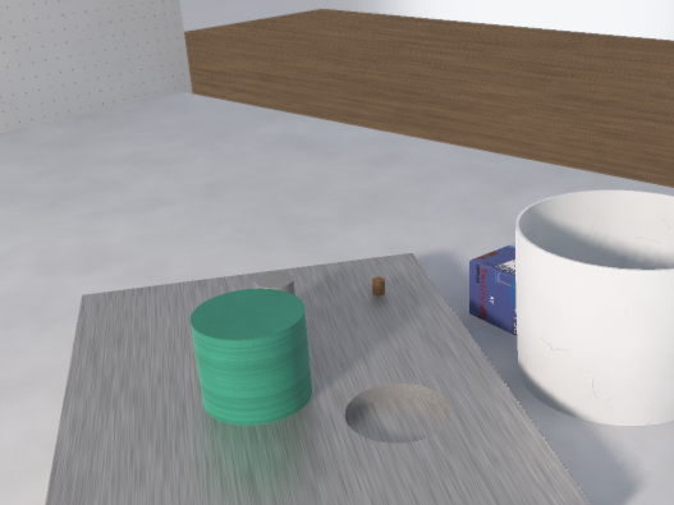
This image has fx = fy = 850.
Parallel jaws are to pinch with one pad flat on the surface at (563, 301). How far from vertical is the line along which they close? 88 deg
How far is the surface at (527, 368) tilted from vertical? 4 deg
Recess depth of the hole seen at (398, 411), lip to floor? 0.6 centimetres
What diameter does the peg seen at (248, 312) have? 4.1 centimetres
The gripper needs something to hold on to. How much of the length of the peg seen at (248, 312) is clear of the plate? 3.5 centimetres
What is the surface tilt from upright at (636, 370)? 3 deg
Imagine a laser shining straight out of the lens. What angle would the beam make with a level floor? 23 deg
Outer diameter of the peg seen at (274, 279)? 1.7 centimetres
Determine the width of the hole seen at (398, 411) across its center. 3.9 centimetres
